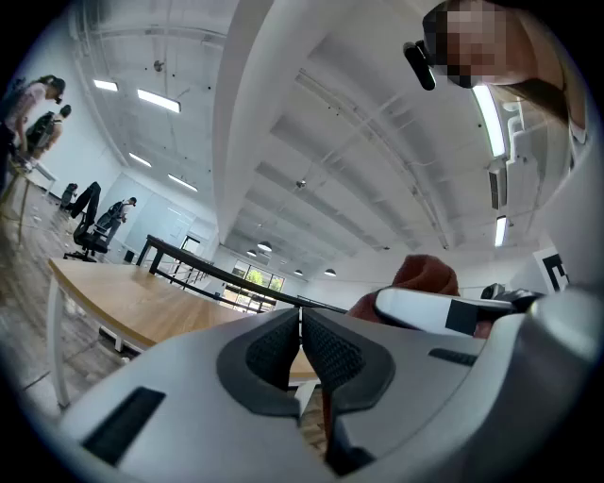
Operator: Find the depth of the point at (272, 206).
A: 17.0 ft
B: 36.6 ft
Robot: A
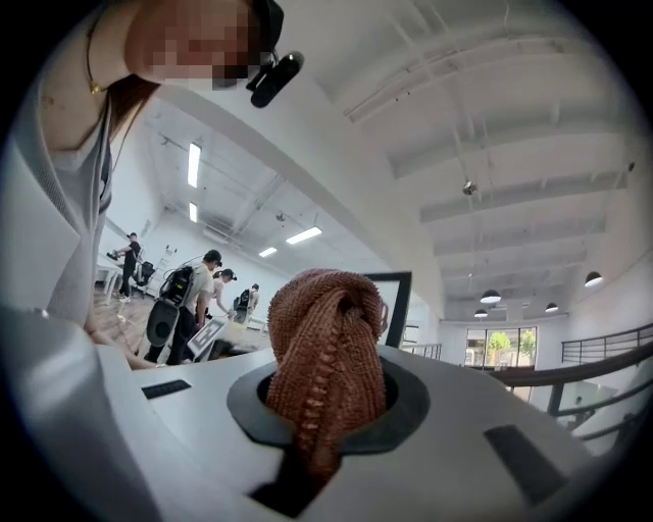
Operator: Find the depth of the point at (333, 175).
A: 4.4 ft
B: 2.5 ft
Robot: A
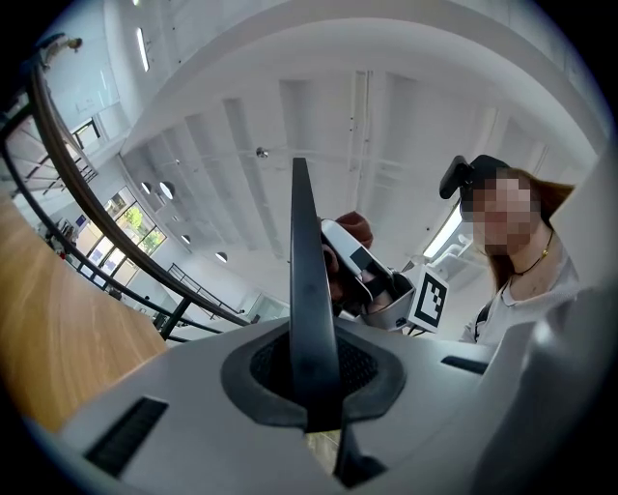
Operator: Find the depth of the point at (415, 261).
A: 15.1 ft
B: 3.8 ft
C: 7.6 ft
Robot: C
